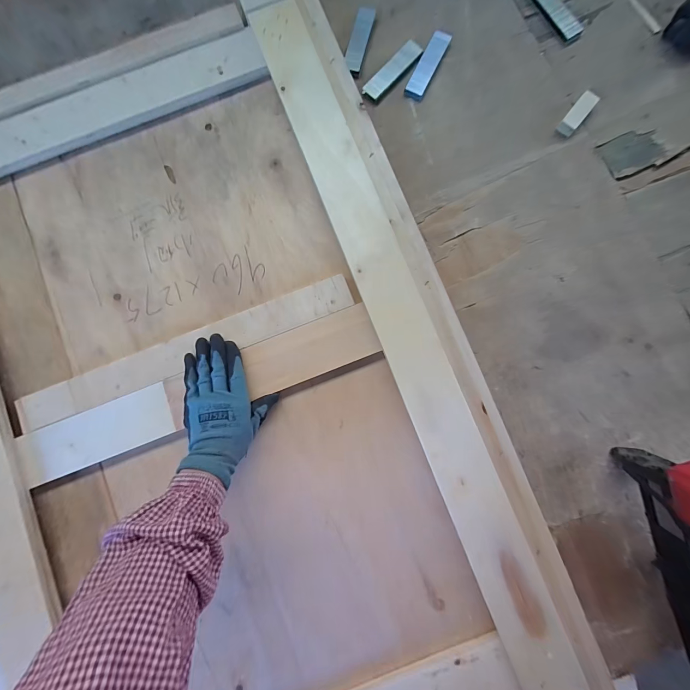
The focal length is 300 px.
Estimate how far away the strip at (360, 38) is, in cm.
47.2
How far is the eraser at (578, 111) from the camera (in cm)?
44.8
